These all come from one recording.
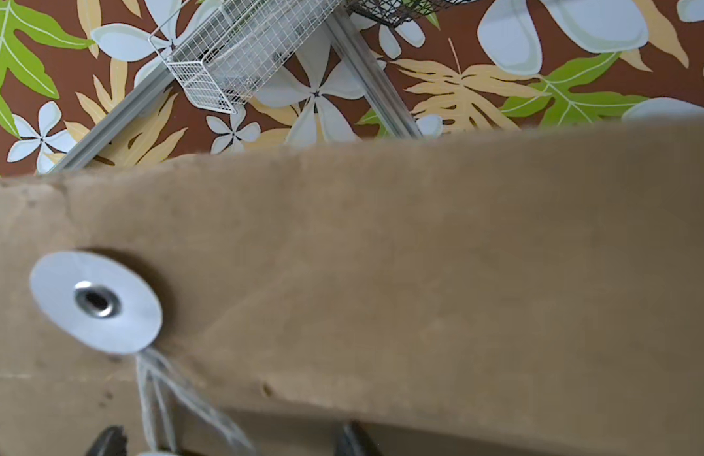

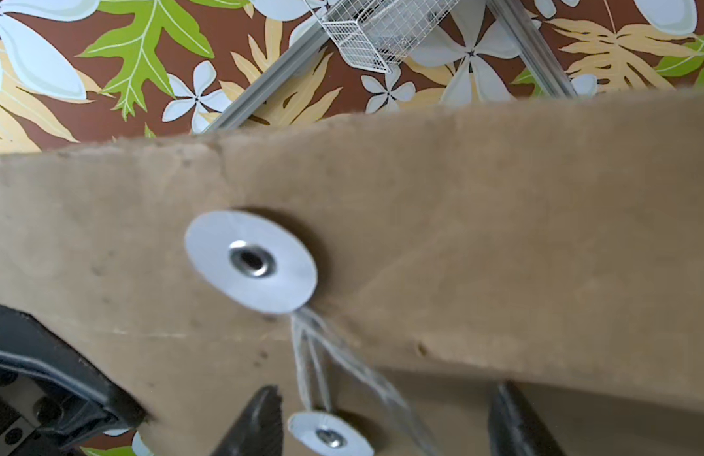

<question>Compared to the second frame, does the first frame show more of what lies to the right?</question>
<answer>Yes.</answer>
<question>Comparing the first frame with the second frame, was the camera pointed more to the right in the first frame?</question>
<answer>Yes.</answer>
